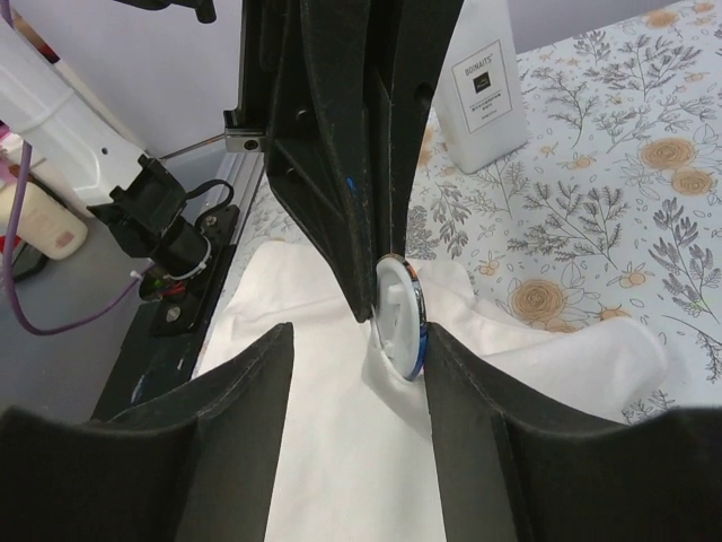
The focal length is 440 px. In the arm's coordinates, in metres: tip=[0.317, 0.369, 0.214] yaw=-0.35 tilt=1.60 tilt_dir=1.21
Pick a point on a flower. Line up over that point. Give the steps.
Flower: at (670, 153)
Spot straight below the gripper: (470, 491)
Offset right in the image ≈ 0.216 m
Offset up in the image ≈ 0.249 m
Image right, in the arm's axes = (cos(yaw), sin(yaw)) = (cos(-0.35), sin(-0.35)) = (0.939, -0.343)
Image up, in the arm's axes = (-sin(yaw), cos(yaw)) = (0.343, 0.939)
Move = offset right × image right + offset up × image up = 0.216 × (0.939, -0.343) + 0.249 × (0.343, 0.939) = (0.288, 0.160) m
New position = tip + move = (0.317, 0.369) + (0.288, 0.160) = (0.605, 0.529) m
Length of the move = √(0.288² + 0.160²) = 0.329 m
Lined up to begin with (within 0.02 m)? 0.329 ≥ 0.02, so no
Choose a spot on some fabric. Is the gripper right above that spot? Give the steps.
Fabric: at (357, 471)
Spot straight below the gripper: (470, 491)
Offset right in the image ≈ -0.079 m
Offset up in the image ≈ 0.021 m
Image right, in the arm's axes = (cos(yaw), sin(yaw)) = (cos(-0.35), sin(-0.35)) = (0.939, -0.343)
Image up, in the arm's axes = (-sin(yaw), cos(yaw)) = (0.343, 0.939)
Move = offset right × image right + offset up × image up = -0.079 × (0.939, -0.343) + 0.021 × (0.343, 0.939) = (-0.067, 0.047) m
New position = tip + move = (0.317, 0.369) + (-0.067, 0.047) = (0.250, 0.416) m
Length of the move = √((-0.067)² + 0.047²) = 0.082 m
Lined up (within 0.02 m)? 0.082 ≥ 0.02, so no
